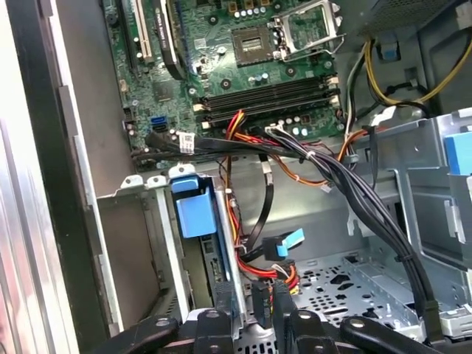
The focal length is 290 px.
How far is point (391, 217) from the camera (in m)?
0.23
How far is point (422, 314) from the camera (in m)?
0.19
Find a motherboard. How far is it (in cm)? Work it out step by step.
Pixel: (197, 62)
Endpoints: (117, 76), (334, 67)
Size in pixels = sqrt((334 - 117)**2 + (76 - 67)**2) = 217 px
Actual size ~ 24.6 cm
Depth = focal length * actual size / size in pixels = 290 * 24.6 / 217 = 32.9 cm
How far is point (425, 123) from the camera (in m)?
0.20
